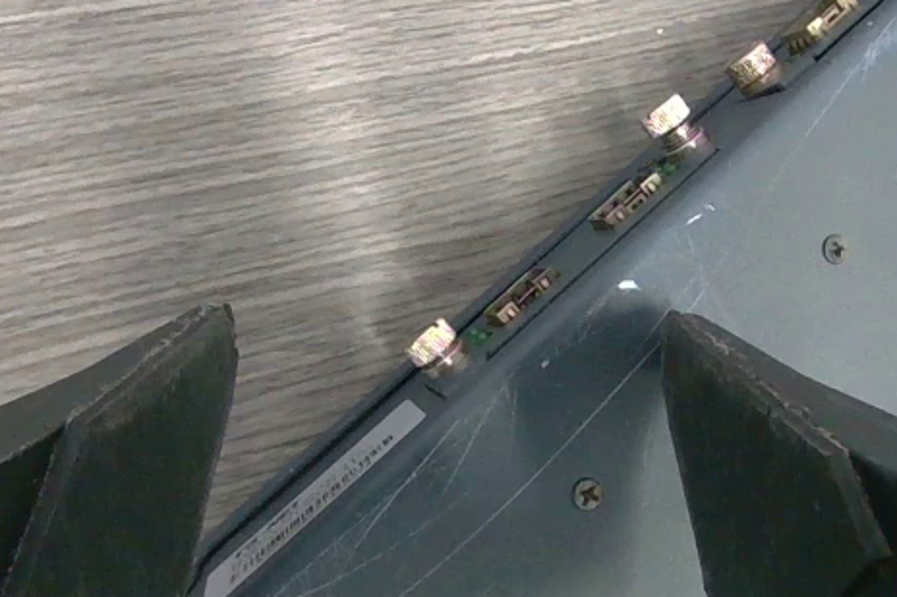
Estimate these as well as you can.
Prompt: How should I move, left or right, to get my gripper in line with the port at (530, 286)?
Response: right

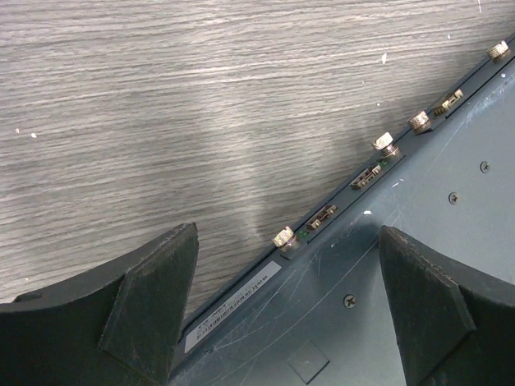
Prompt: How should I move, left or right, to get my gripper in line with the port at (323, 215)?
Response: right

